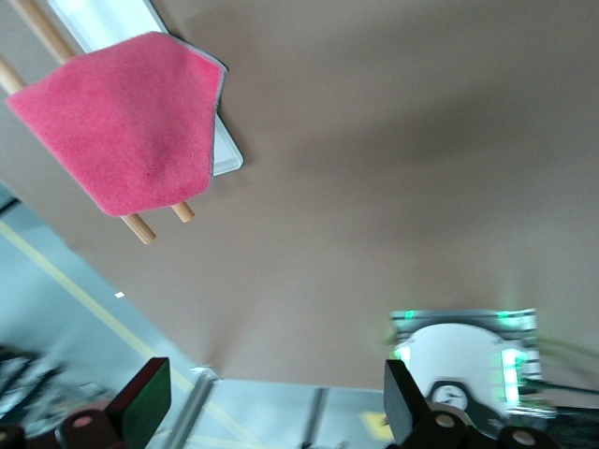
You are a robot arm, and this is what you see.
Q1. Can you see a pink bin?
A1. No

Q2. I need the offset from my fingertips to the cloth located at (123, 123) along my own left/right, up/down and forward/back axes. A rough figure will do. Write numbers in words.
A2. Left by fifteen centimetres, then up by fourteen centimetres, then forward by seventeen centimetres

